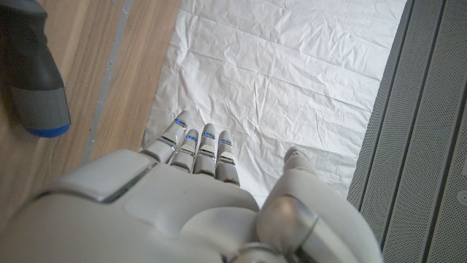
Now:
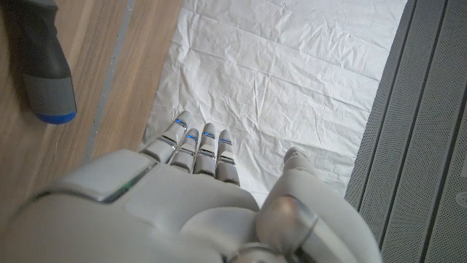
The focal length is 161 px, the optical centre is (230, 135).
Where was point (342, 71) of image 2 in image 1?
[343, 71]
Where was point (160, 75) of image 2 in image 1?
[159, 78]
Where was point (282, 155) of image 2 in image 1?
[283, 157]
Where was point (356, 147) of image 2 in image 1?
[358, 147]
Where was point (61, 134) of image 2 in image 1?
[55, 147]
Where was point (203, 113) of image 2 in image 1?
[203, 116]
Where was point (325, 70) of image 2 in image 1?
[326, 70]
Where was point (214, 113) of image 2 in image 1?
[214, 116]
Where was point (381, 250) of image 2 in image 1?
[383, 249]
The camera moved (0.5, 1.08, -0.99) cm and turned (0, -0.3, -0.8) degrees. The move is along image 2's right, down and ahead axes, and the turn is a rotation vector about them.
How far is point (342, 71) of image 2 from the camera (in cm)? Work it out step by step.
Match in image 1: (343, 71)
Lens distortion: small, but non-square pixels can throw off triangulation
Depth ≈ 64.9 cm
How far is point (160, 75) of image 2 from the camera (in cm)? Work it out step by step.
Match in image 1: (159, 78)
Lens distortion: small, but non-square pixels can throw off triangulation
Depth ≈ 52.8 cm
